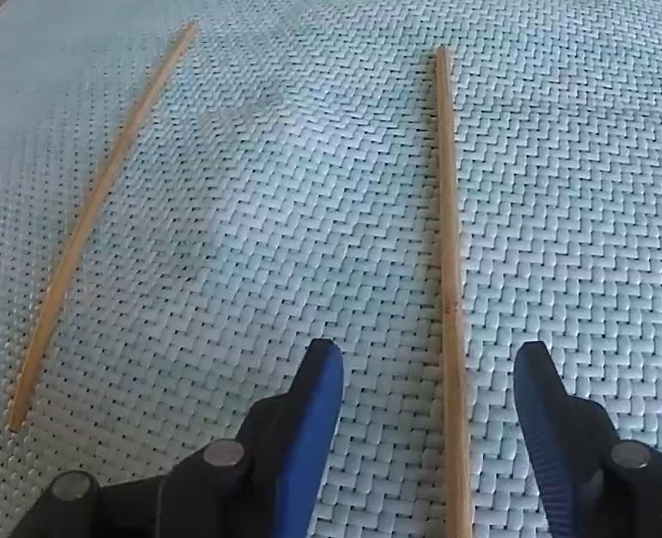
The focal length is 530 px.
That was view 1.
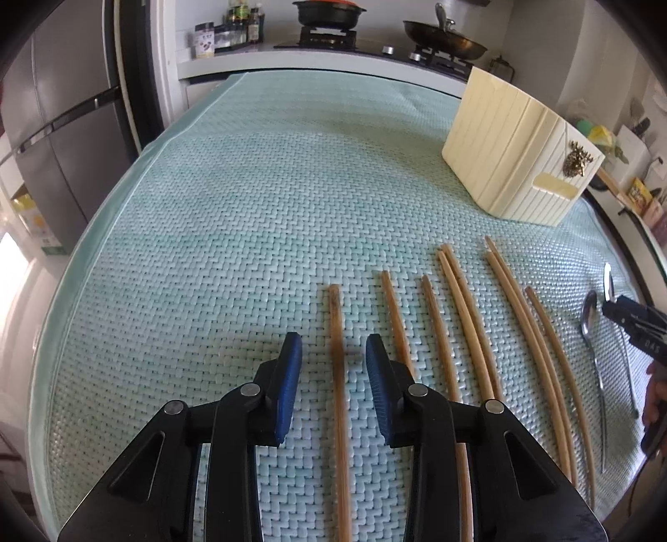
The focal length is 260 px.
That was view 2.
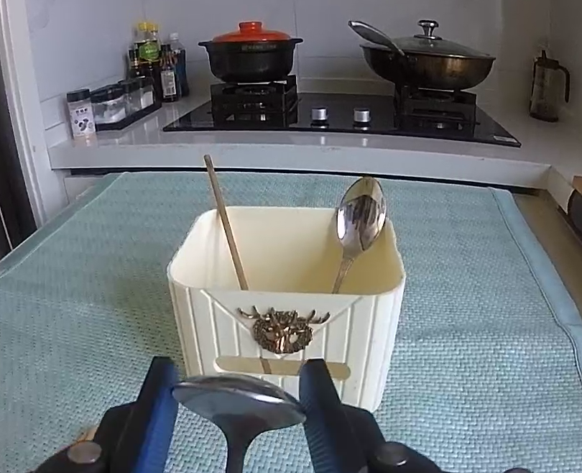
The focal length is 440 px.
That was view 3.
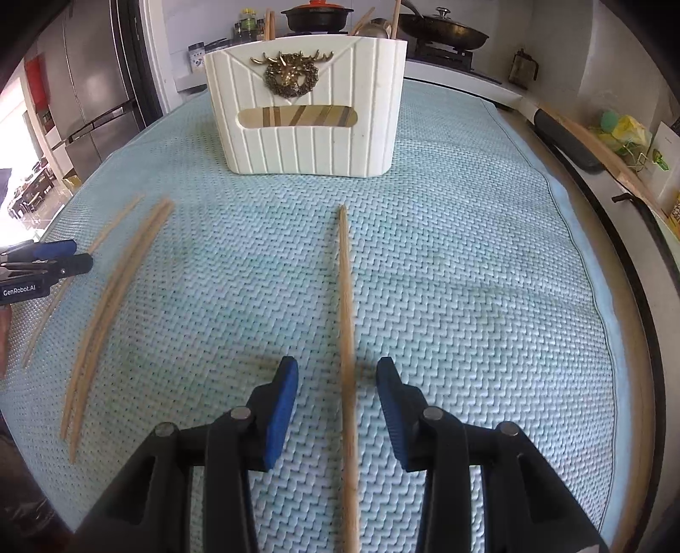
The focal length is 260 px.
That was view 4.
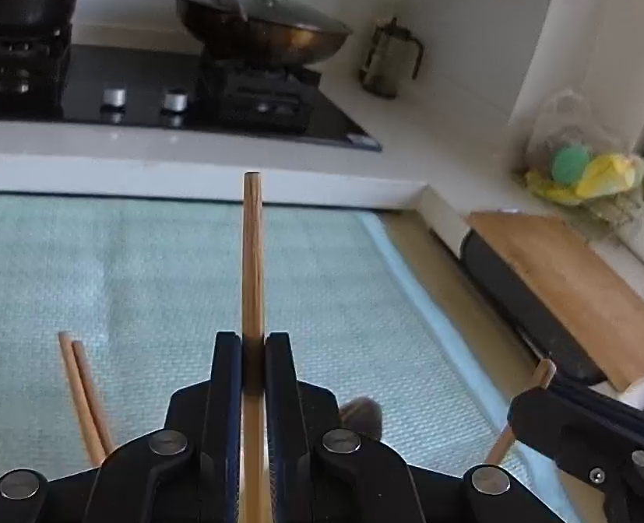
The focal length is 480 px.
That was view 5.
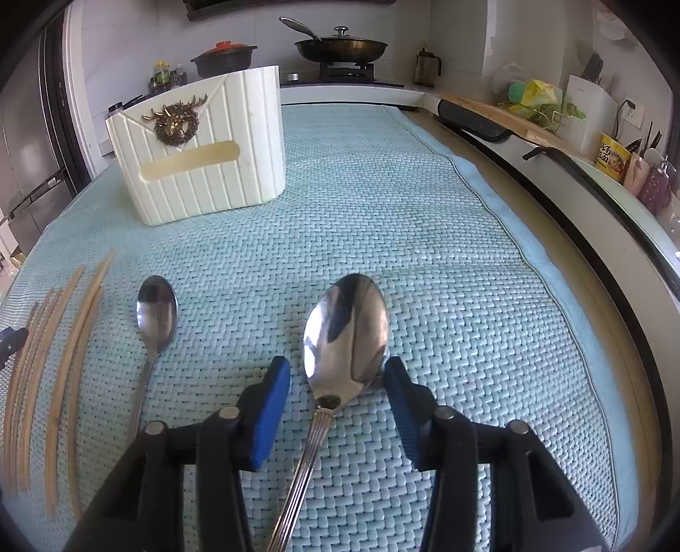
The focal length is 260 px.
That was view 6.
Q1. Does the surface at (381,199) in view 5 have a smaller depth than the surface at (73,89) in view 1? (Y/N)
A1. N

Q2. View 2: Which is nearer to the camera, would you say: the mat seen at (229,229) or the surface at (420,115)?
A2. The mat seen at (229,229)

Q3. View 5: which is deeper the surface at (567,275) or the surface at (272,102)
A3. The surface at (272,102)

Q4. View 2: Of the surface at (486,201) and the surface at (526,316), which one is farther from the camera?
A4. The surface at (486,201)

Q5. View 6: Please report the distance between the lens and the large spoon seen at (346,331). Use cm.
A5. 11 centimeters

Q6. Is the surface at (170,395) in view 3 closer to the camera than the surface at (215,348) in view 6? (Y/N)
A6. Y

